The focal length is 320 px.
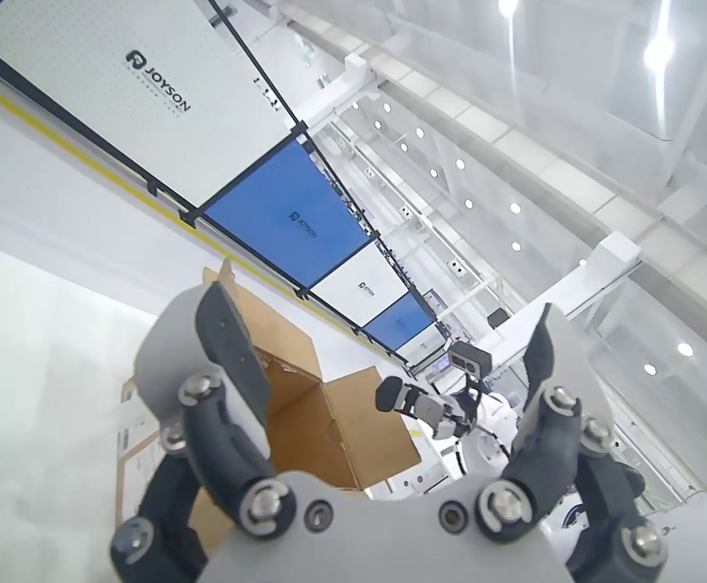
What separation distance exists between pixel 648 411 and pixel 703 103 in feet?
16.382

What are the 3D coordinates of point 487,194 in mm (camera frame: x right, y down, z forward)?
(2752, -2001, 6327)

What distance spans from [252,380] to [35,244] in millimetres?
1785

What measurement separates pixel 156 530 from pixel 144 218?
2532mm

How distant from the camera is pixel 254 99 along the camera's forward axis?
226.4 centimetres

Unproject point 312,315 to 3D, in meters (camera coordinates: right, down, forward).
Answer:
(-0.471, 0.282, 3.798)

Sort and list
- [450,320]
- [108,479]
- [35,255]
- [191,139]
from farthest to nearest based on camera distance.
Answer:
[450,320], [191,139], [35,255], [108,479]

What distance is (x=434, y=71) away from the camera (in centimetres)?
594.8

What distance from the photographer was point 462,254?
22.044 feet

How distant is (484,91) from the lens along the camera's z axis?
5.378 m

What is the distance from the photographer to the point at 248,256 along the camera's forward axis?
3242 mm

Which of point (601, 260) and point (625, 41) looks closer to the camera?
point (625, 41)

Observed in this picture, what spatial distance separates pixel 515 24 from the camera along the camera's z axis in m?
4.103

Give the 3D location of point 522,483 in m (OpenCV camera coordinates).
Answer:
(0.033, 0.038, 0.059)

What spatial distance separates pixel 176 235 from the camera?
7.756 ft

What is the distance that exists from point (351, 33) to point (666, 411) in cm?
976.1

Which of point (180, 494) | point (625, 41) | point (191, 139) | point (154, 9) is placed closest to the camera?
point (180, 494)

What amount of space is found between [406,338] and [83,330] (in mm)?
5365

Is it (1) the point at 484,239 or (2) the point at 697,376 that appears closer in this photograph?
(2) the point at 697,376

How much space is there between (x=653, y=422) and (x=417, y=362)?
433.1 centimetres

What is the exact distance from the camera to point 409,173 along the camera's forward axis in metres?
7.312

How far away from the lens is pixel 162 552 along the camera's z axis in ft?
0.220

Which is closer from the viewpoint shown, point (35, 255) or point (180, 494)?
point (180, 494)
